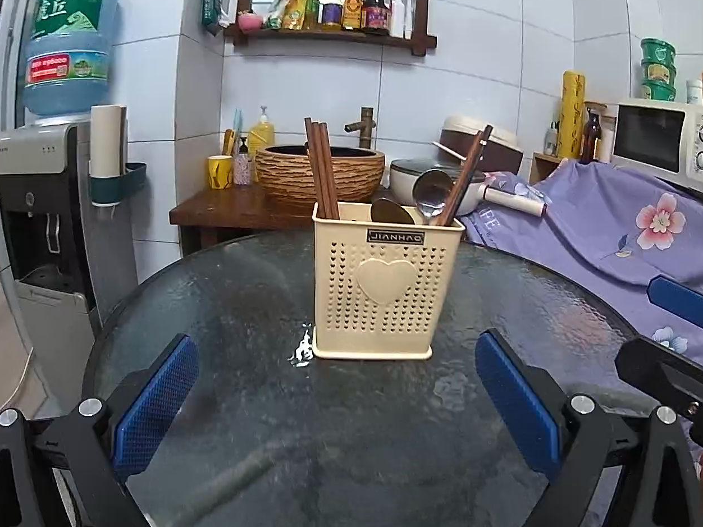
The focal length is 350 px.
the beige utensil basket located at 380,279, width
13.1cm.
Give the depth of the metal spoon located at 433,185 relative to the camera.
35.4cm.
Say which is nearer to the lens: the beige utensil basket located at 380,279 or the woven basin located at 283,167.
The beige utensil basket.
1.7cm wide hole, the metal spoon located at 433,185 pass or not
No.
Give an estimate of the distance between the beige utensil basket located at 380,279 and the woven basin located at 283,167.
61.4cm.
